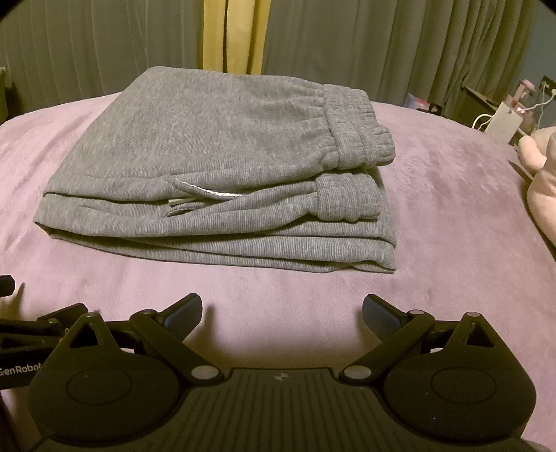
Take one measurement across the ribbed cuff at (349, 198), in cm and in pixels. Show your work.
Real span ≈ 3.8 cm
Edges: (348, 172), (350, 221)
Span in the image = √((350 - 348)² + (221 - 172)²) = 49 px
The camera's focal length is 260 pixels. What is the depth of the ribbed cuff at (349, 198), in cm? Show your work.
Depth = focal length × real span / span in the image = 260 × 3.8 / 49 = 20.2 cm
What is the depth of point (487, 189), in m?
0.30
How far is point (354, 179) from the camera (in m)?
0.20
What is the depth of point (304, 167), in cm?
19.2
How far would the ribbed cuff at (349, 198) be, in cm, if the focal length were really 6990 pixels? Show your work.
Depth = focal length × real span / span in the image = 6990 × 3.8 / 49 = 542.1 cm
